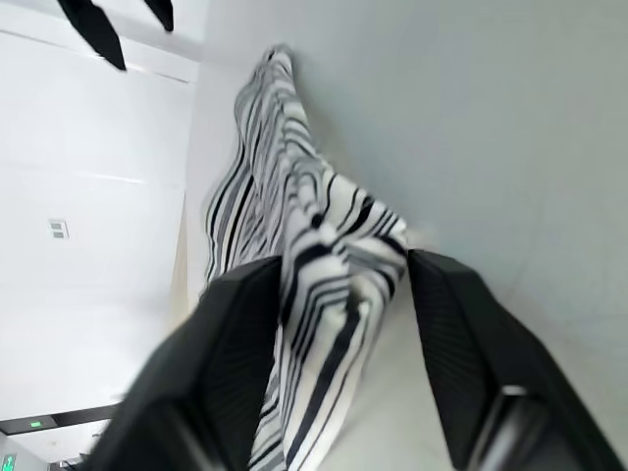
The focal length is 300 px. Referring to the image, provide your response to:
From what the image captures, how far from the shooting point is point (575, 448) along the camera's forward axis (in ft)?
0.145

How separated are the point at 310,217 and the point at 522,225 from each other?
5.9 centimetres

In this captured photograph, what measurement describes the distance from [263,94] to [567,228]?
152 millimetres

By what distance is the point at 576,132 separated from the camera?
0.076m

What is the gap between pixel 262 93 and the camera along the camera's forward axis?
0.540 feet

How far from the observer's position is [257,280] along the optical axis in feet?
0.252

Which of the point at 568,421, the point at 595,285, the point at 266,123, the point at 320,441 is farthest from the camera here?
the point at 266,123

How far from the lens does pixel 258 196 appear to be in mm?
162

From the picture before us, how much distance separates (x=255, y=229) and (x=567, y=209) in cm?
13.2

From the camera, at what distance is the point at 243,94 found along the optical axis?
18.5 cm

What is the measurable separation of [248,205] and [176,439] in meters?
0.141

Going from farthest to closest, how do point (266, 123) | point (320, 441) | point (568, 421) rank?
1. point (266, 123)
2. point (320, 441)
3. point (568, 421)

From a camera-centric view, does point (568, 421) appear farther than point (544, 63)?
No

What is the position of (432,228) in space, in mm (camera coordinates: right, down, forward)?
(35, -7, 97)

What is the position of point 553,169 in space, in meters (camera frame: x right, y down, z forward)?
(0.060, -0.022, 0.078)

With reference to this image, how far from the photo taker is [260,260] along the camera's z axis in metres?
0.089

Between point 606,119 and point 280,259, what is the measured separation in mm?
94

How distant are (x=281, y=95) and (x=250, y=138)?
0.035 metres

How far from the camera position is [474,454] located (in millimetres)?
63

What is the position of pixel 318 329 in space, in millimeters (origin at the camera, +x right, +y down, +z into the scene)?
(-2, 21, 80)

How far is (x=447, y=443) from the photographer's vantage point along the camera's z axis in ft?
0.232

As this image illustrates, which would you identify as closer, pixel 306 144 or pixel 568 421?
pixel 568 421
